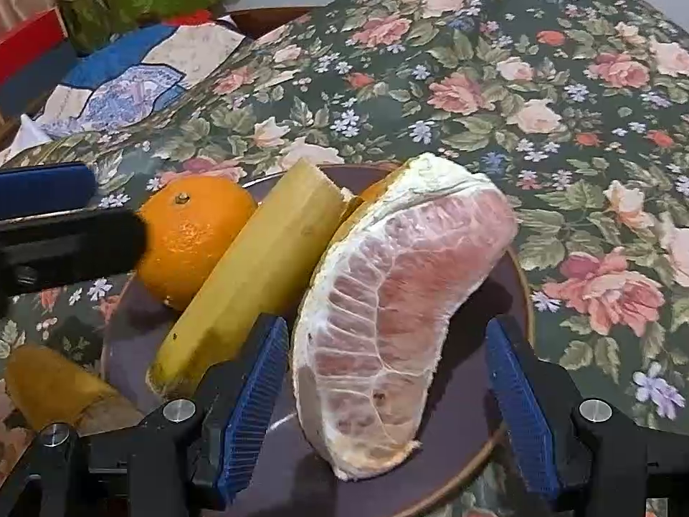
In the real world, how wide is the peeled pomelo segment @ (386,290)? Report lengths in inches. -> 1.9in
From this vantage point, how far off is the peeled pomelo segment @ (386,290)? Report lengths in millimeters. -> 141mm
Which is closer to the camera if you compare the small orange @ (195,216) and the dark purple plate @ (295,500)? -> the dark purple plate
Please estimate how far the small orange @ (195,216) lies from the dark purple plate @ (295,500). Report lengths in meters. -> 0.121m
